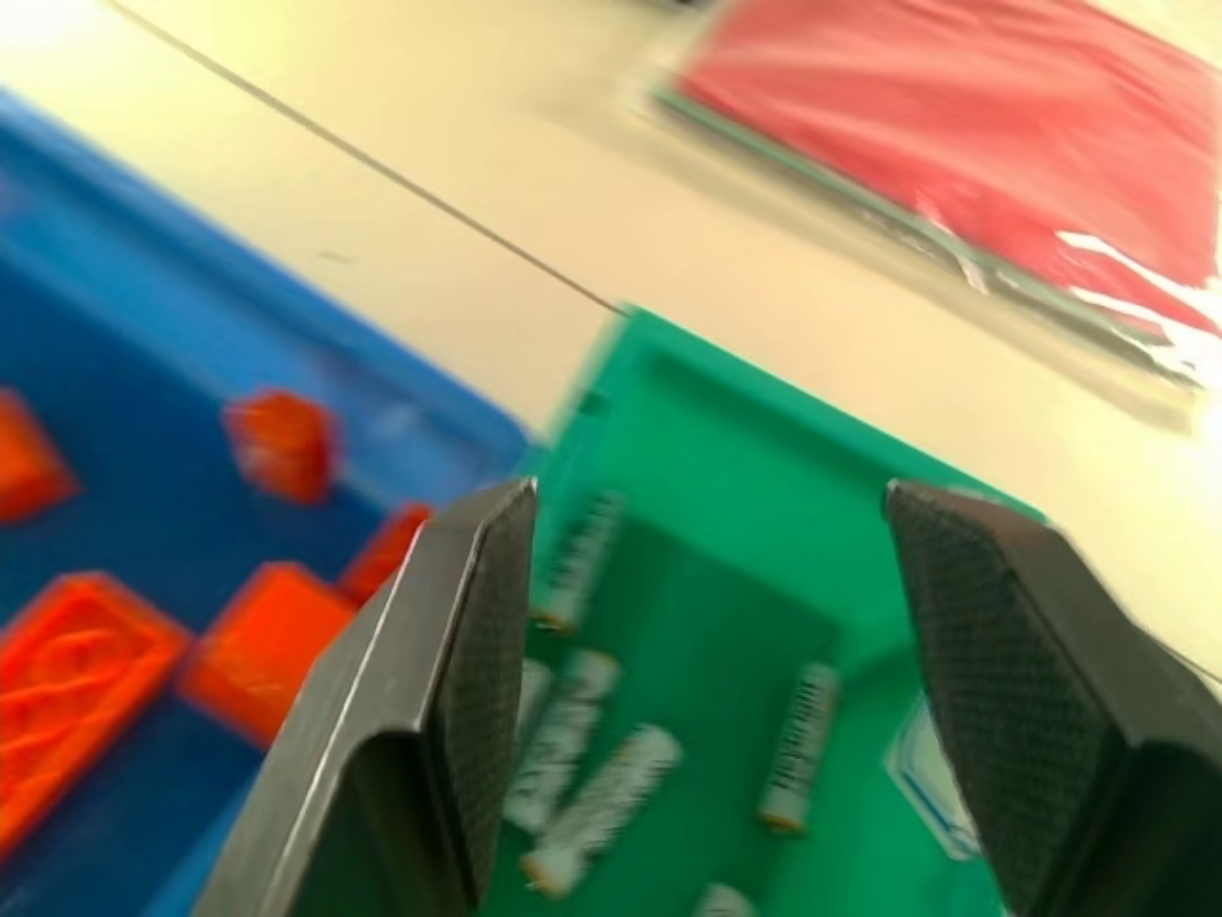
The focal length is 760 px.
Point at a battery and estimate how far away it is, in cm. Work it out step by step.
Pixel: (804, 736)
Edge pixels: (779, 829), (820, 666)
Size in pixels = √((820 − 779)² + (829 − 666)²) = 168 px
Physical size ≈ 4.7 cm
Depth = focal length × physical size / size in pixels = 760 × 4.7 / 168 = 21.3 cm
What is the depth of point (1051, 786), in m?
0.064
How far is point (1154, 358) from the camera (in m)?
0.345
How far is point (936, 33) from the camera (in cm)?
38.1
